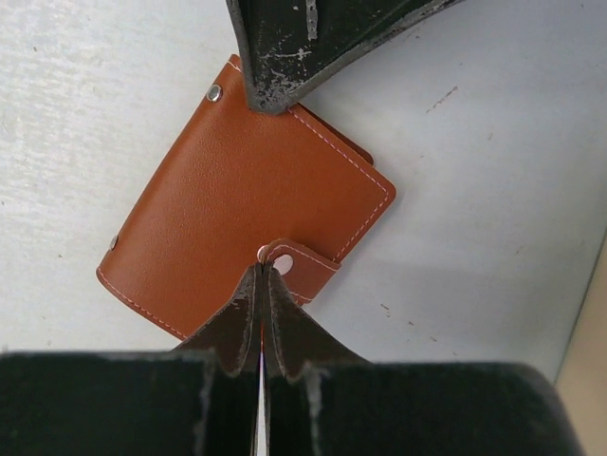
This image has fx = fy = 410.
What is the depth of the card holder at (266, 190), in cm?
16.5
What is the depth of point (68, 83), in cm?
15.9
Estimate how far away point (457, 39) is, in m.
0.159
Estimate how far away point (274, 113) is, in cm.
14.8
